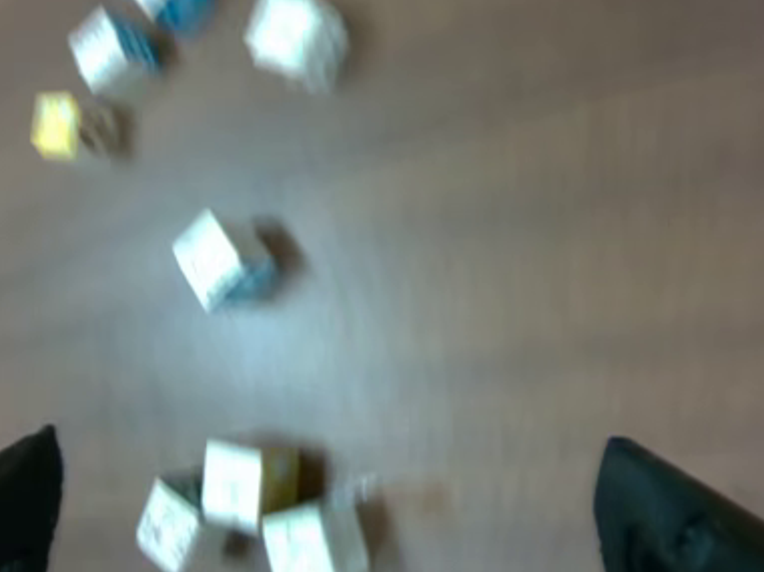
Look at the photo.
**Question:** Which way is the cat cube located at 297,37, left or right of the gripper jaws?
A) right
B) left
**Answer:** B

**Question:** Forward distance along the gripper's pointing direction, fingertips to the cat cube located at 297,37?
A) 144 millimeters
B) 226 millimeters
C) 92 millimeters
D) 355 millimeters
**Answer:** B

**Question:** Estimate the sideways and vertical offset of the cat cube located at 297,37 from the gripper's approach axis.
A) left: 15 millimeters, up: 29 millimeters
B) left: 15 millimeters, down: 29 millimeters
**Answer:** A

